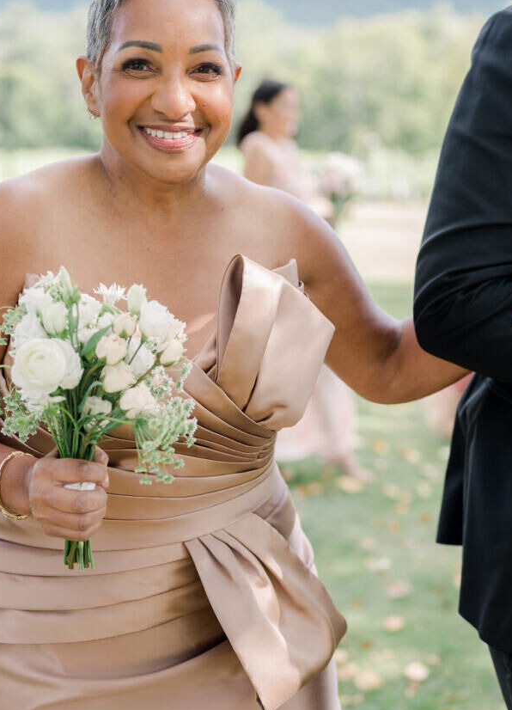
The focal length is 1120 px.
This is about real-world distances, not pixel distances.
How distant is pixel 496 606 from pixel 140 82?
1386mm

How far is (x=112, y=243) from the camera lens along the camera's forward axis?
2.68 m

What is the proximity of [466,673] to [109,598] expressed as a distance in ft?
11.3

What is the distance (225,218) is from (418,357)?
665 millimetres

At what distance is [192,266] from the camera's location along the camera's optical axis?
8.98ft

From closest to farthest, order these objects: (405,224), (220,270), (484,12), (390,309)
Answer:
1. (220,270)
2. (390,309)
3. (405,224)
4. (484,12)

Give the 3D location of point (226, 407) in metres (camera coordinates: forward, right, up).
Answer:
(2.54, -0.07, -0.12)

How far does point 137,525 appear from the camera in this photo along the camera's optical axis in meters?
2.54

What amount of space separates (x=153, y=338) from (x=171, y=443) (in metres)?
0.25

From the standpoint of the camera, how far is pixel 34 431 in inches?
93.5

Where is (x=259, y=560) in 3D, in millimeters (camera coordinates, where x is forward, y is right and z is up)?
(2693, 9, -496)

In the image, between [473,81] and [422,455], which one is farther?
[422,455]

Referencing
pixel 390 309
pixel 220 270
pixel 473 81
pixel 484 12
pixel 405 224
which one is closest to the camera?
pixel 473 81

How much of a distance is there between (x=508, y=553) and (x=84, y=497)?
891 millimetres

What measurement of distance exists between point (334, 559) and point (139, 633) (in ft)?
15.2

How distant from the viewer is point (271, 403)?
2590mm

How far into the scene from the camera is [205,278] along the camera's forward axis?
2.73m

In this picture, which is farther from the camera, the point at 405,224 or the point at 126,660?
the point at 405,224

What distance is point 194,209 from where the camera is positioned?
2.79 metres

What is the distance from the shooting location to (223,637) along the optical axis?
2.69 m

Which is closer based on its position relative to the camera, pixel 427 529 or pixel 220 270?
pixel 220 270

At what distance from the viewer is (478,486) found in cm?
243

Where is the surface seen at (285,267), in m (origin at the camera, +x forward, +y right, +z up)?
(2.78, 0.07, 0.22)
